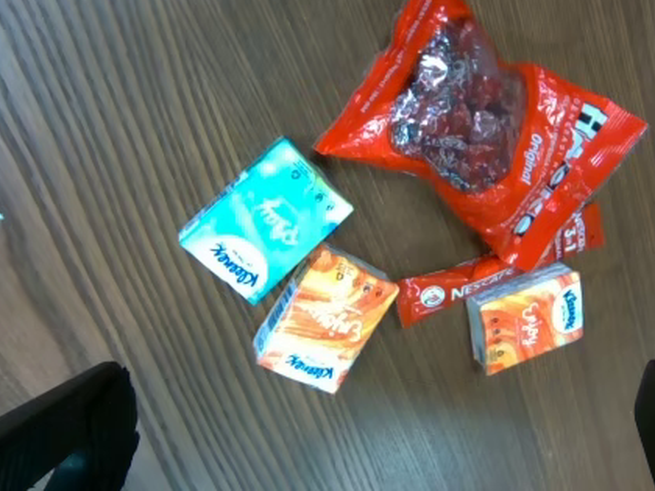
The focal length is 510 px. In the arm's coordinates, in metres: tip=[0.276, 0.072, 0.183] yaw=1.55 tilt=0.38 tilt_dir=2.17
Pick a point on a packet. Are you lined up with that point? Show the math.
Packet: pixel (339, 295)
Where the gripper would land: (278, 201)
Gap right in the image ≈ 0.030 m
Gap up in the image ≈ -0.054 m
Image right, in the arm's axes = (cos(yaw), sin(yaw)) = (cos(1.55), sin(1.55)) = (0.021, 1.000)
Image up, in the arm's axes = (-sin(yaw), cos(yaw)) = (-1.000, 0.021)
Move = gap right × image right + gap up × image up = 0.030 × (0.021, 1.000) + (-0.054) × (-1.000, 0.021) = (0.055, 0.029) m
New position = tip + move = (0.276, 0.072) + (0.055, 0.029) = (0.331, 0.101) m
Length of the move = √(0.055² + 0.029²) = 0.062 m
Lined up (within 0.02 m)? 0.062 ≥ 0.02, so no
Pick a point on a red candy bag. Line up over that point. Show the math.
Red candy bag: pixel (473, 122)
Where the gripper would land: (278, 201)
Gap right in the image ≈ 0.101 m
Gap up in the image ≈ 0.039 m
Image right, in the arm's axes = (cos(yaw), sin(yaw)) = (cos(1.55), sin(1.55)) = (0.021, 1.000)
Image up, in the arm's axes = (-sin(yaw), cos(yaw)) = (-1.000, 0.021)
Move = gap right × image right + gap up × image up = 0.101 × (0.021, 1.000) + 0.039 × (-1.000, 0.021) = (-0.037, 0.102) m
New position = tip + move = (0.276, 0.072) + (-0.037, 0.102) = (0.239, 0.174) m
Length of the move = √((-0.037)² + 0.102²) = 0.109 m
Lined up already (within 0.02 m)? 0.109 ≥ 0.02, so no
